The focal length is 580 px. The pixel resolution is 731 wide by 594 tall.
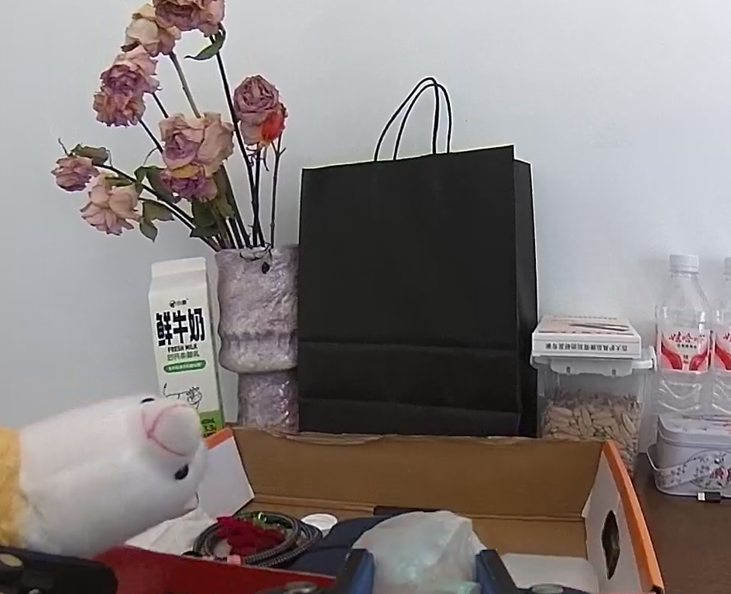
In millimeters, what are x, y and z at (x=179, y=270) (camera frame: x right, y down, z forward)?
(-229, -40, 691)

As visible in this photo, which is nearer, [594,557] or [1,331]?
[594,557]

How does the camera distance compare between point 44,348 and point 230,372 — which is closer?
point 230,372

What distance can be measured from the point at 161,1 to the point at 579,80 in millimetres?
458

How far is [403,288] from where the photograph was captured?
60.6cm

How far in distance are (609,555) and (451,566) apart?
0.801ft

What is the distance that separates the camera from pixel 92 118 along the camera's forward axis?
982mm

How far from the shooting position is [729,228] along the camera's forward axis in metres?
0.548

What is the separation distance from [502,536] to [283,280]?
390 millimetres

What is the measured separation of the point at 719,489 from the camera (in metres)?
0.439

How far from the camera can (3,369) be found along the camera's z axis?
1.162 meters

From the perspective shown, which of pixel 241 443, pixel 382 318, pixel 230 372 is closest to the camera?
pixel 241 443

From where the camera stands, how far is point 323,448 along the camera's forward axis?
480 mm

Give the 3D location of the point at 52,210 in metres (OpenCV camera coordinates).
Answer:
(-0.631, -0.206, 1.042)

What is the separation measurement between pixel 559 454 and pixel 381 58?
54.9 cm

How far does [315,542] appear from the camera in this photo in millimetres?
360

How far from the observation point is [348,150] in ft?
2.438
